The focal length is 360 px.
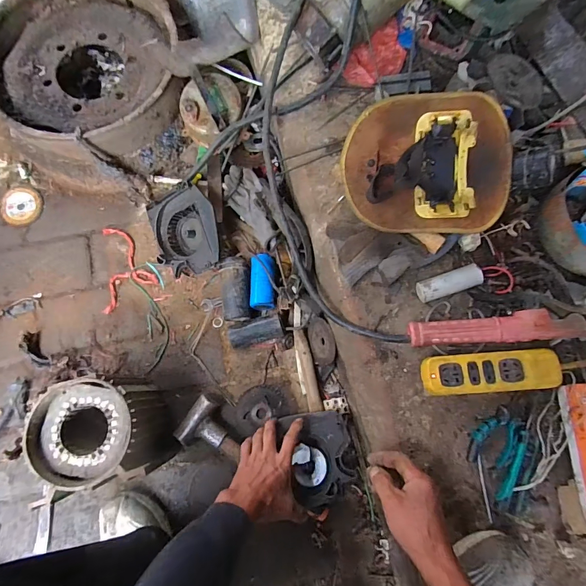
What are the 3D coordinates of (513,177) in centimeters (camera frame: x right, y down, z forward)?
(33.3, -17.4, 54.5)

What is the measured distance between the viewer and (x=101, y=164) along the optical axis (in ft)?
2.30

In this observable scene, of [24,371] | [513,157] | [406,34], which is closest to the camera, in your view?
[513,157]

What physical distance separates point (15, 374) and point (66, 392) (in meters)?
0.26

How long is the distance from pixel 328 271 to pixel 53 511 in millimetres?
677

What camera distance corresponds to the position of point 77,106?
75.0cm

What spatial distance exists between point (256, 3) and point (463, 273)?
0.70 m

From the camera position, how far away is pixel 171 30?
2.402 feet

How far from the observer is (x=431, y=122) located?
54.3cm

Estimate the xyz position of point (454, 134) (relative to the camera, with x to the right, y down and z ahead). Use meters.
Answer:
(0.250, -0.246, 0.557)

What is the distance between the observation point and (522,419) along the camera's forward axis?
0.54 m

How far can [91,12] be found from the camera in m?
0.79

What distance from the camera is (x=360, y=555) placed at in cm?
66.8

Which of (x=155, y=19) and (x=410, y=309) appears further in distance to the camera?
(x=155, y=19)

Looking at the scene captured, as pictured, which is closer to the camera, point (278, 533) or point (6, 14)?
point (278, 533)

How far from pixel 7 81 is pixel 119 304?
20.28 inches

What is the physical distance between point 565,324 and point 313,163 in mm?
472

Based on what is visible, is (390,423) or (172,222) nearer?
(390,423)

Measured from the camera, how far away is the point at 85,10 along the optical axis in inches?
31.19

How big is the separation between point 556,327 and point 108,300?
0.81m

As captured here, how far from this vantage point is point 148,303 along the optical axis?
0.76 meters

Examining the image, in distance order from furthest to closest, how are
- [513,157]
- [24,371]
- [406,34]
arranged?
[24,371] > [406,34] > [513,157]

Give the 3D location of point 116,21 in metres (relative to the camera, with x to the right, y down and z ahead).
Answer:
(-0.387, -0.594, 0.791)
